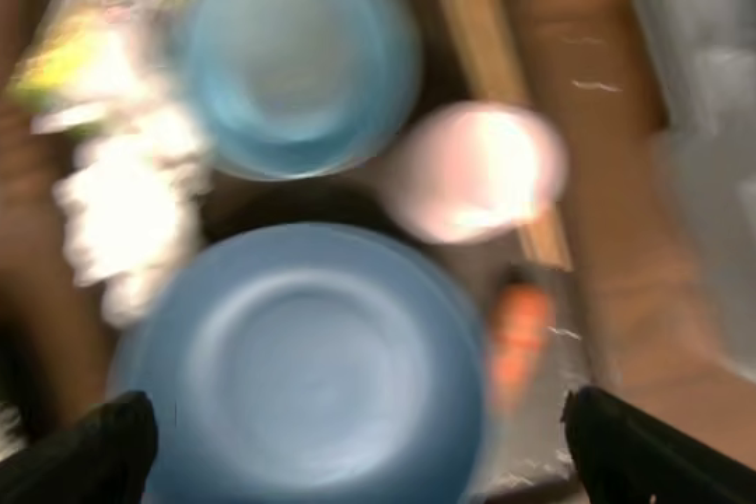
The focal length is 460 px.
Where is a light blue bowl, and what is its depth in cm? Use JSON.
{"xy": [300, 72], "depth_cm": 28.0}
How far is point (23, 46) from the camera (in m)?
0.276
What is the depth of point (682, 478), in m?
0.064
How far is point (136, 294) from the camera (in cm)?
27.3
